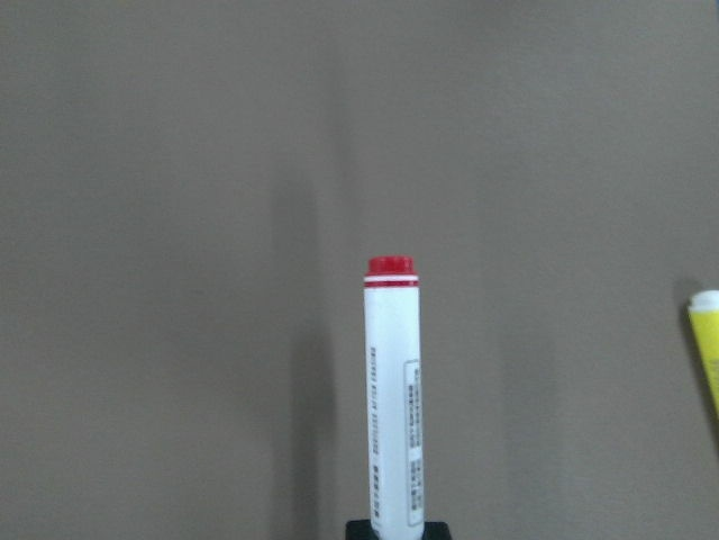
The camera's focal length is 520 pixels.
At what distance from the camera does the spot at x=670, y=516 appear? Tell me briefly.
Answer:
0.211 m, roughly.
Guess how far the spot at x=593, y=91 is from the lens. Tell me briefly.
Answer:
Around 0.214 m.
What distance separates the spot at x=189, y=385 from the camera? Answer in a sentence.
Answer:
It's 0.202 m away.
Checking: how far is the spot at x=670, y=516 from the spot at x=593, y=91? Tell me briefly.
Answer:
0.176 m or so.
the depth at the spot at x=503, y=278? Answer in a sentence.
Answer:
It's roughly 0.210 m from the lens.
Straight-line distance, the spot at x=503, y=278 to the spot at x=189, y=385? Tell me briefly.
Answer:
Straight line: 0.131 m.
